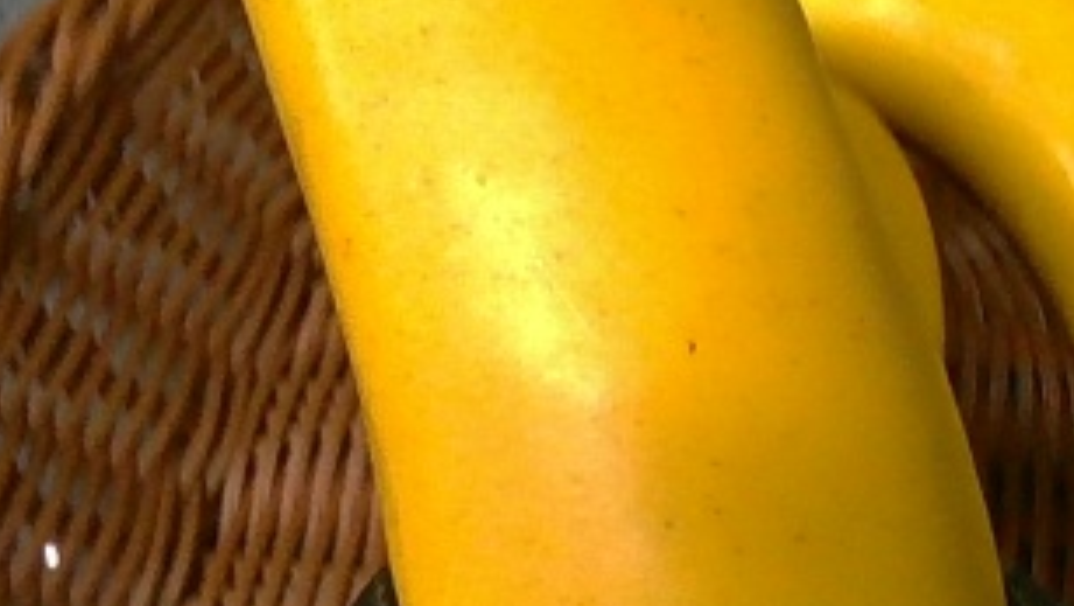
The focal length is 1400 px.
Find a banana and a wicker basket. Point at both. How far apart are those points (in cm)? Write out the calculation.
Banana: at (687, 520), depth ≈ 7.4 cm
Wicker basket: at (50, 527), depth ≈ 20.9 cm
Gap across the image ≈ 8.4 cm
Depth gap = 20.9 - 7.4 = 13.5 cm
Total distance = √(gap across the image² + depth gap²) = √(8.4² + 13.5²) = 15.9 cm
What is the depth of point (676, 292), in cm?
7.6
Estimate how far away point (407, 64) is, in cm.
8.1
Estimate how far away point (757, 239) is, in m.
0.078
